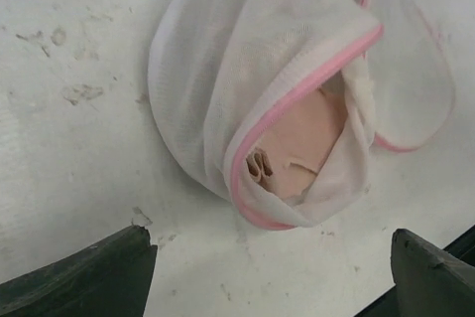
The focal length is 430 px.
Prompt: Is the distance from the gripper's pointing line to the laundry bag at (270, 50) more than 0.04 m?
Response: nope

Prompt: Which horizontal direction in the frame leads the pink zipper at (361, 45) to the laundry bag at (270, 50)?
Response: left

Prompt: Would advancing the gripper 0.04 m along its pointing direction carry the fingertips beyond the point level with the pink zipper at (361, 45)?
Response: nope

